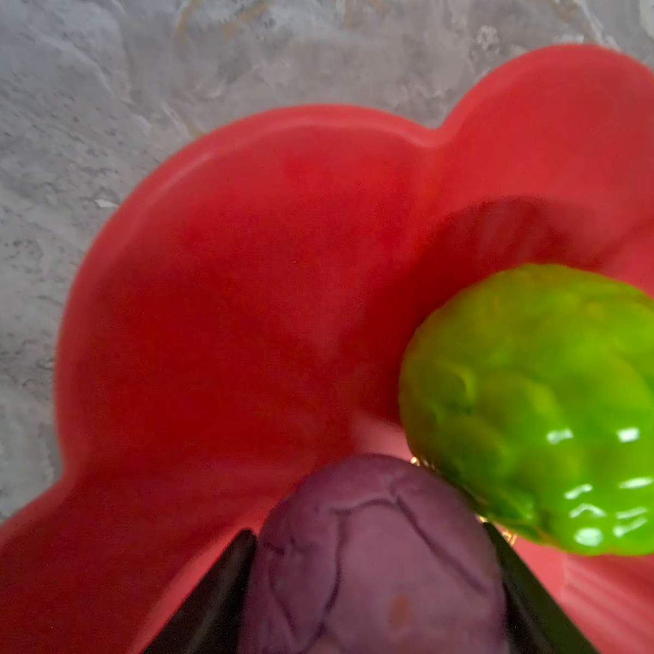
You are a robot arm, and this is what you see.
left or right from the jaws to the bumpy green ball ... Right.
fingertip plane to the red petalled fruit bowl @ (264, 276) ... 1.5 cm.
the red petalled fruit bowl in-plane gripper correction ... 2.1 cm left and 6.3 cm up.
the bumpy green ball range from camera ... 7.1 cm.
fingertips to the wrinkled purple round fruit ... 3.1 cm.
